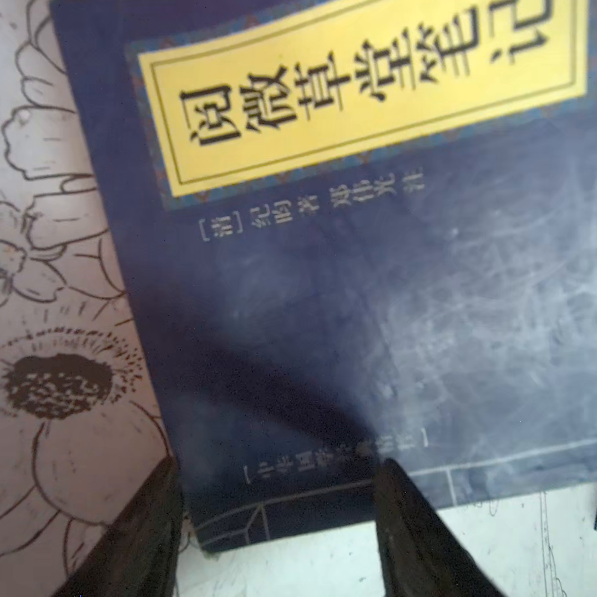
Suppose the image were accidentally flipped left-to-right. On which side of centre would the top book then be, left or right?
Left.
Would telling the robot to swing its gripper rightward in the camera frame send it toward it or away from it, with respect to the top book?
Toward it.
